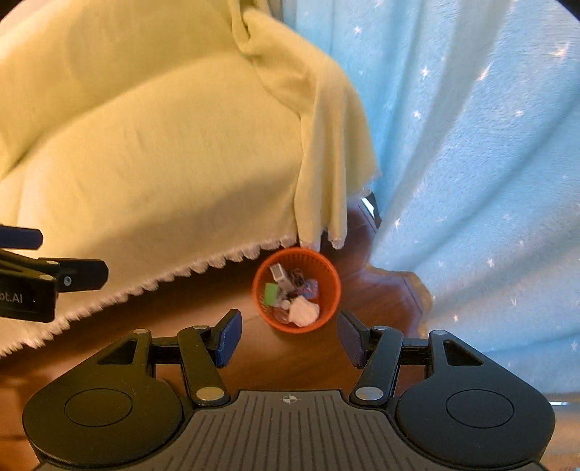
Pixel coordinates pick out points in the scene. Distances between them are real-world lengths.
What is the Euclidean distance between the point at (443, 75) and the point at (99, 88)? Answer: The distance is about 86.5 cm.
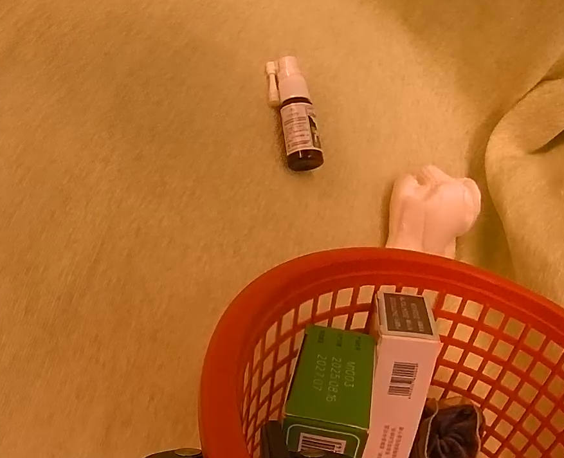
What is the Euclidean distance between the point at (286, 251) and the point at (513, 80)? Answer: The distance is about 32.0 cm.
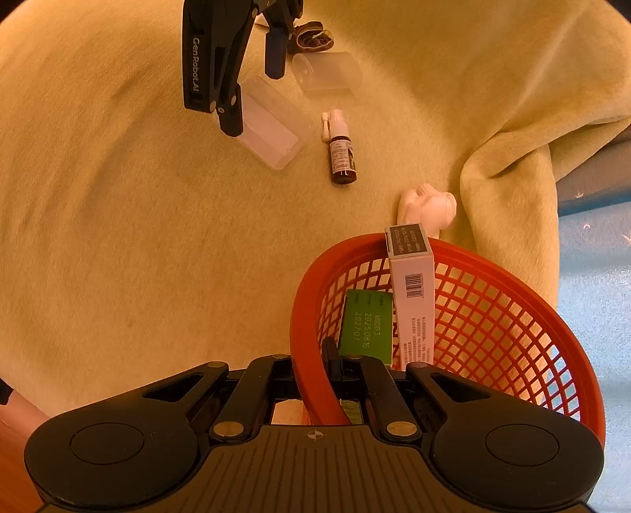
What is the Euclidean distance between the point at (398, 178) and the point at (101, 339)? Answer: The distance is about 34.4 cm.
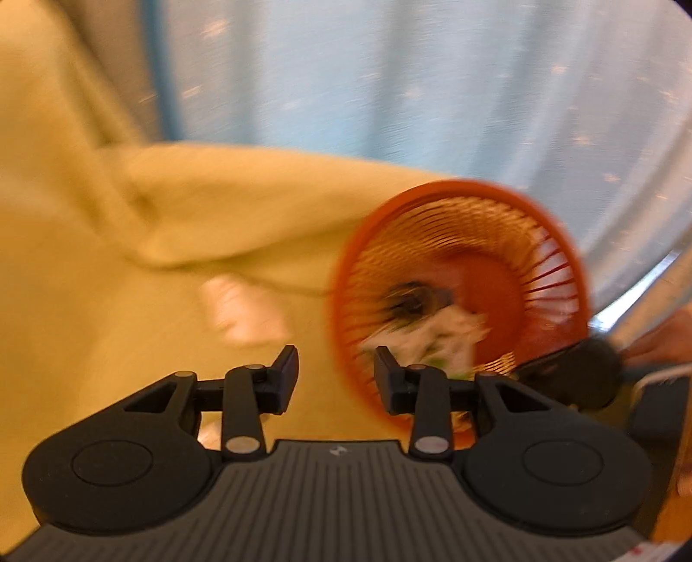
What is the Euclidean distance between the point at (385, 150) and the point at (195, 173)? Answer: The distance is about 24.1 cm.
